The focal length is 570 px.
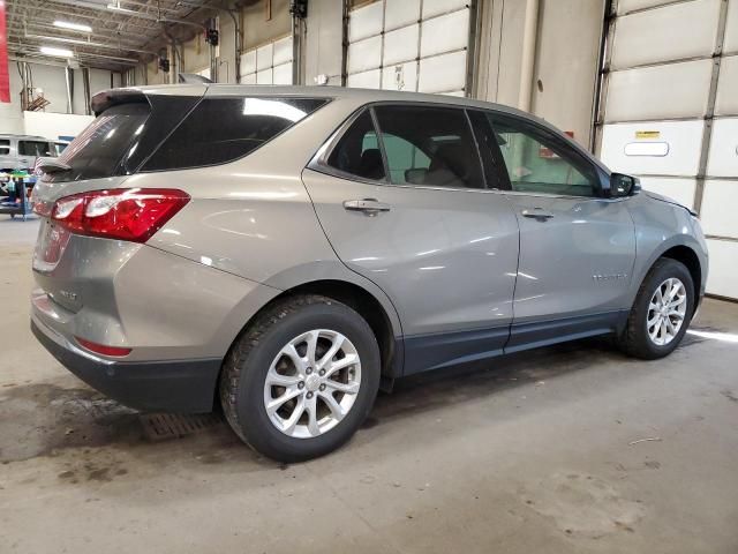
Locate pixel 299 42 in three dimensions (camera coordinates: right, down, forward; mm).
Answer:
(-1480, -4977, 12109)

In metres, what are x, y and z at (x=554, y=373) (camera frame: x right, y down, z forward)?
(1.11, 0.58, 3.43)

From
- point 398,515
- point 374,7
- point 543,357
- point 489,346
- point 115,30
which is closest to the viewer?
point 398,515

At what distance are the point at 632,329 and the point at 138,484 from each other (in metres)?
2.90

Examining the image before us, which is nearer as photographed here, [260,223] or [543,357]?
[260,223]

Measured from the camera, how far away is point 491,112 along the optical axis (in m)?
2.84

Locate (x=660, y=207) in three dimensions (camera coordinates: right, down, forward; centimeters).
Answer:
(178, -43, 349)

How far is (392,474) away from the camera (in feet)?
7.23

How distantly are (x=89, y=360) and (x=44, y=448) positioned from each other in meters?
0.70

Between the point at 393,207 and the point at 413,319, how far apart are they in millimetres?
484

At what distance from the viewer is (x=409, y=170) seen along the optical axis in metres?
2.49

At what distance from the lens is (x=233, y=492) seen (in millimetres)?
2057

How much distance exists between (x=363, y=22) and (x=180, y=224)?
31.6 feet

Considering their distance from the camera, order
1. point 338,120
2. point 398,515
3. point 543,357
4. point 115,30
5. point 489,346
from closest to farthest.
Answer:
point 398,515, point 338,120, point 489,346, point 543,357, point 115,30

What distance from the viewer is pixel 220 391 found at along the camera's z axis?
83.9 inches

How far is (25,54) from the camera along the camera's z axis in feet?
68.9

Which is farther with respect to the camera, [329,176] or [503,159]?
[503,159]

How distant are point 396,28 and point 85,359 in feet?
29.8

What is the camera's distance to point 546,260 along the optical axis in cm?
285

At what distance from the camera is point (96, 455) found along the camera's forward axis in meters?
2.29

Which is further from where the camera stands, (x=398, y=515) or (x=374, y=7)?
(x=374, y=7)

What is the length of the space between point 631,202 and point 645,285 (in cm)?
53

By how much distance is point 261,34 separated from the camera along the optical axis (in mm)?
13562
